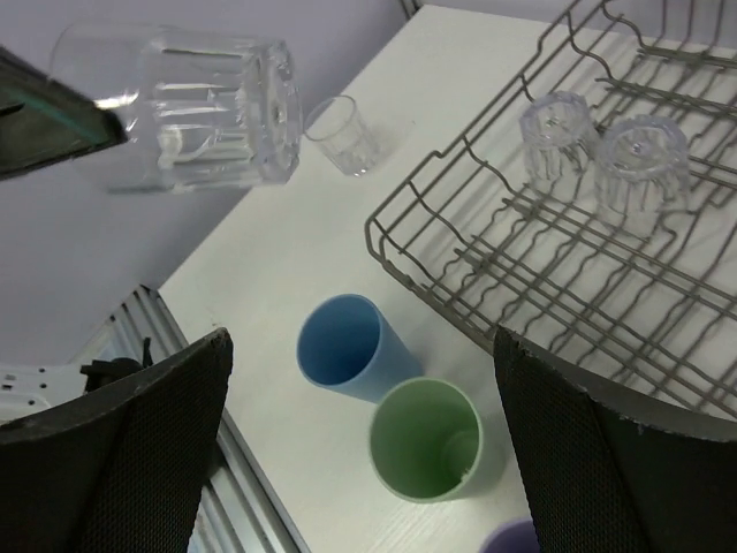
1. Looking at this photo, what's the depth of the spot at 688,195? Measure in centimetres. Just the number.
41.7
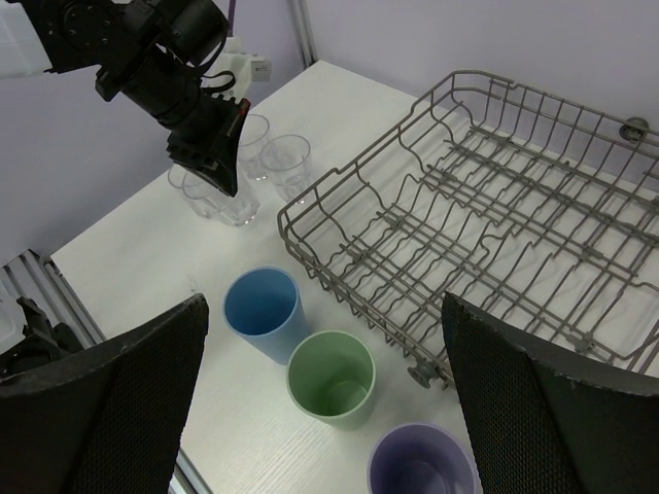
2. Looking at this photo, what's the depth of the spot at 568,257? Measure in centimetres. Just the number.
54.4
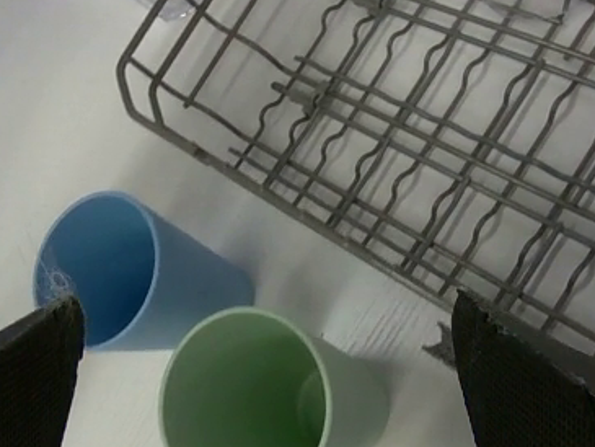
3. Looking at this photo, what's the depth of the spot at 46,105? Measure in centimetres. Just the number.
57.6
